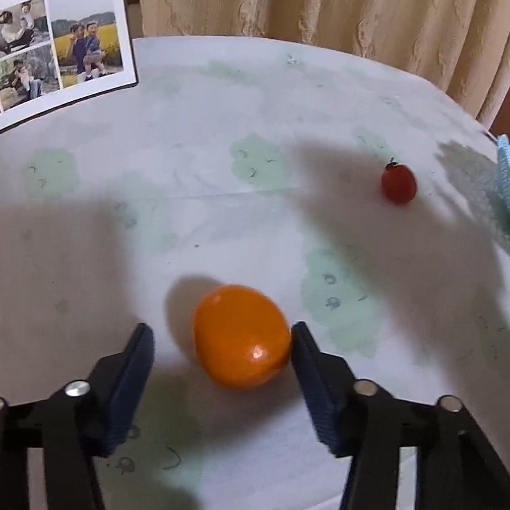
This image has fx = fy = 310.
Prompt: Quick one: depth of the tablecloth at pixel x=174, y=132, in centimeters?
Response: The depth is 22.4 centimeters.

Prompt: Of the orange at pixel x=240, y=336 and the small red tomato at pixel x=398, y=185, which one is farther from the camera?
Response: The small red tomato is farther.

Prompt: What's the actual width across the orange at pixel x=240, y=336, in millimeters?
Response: It's about 36 millimeters across.

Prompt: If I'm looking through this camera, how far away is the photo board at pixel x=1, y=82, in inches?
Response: Close to 7.9 inches.

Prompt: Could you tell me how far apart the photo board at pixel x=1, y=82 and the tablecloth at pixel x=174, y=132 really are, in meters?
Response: I'd say 0.186 meters.

